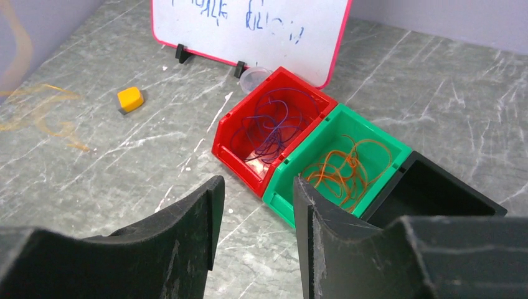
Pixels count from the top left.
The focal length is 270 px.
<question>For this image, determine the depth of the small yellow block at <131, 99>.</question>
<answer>~21.3 inches</answer>
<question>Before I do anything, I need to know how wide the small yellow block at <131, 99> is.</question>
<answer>~1.9 inches</answer>
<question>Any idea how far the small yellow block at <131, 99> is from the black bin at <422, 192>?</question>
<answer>~21.6 inches</answer>
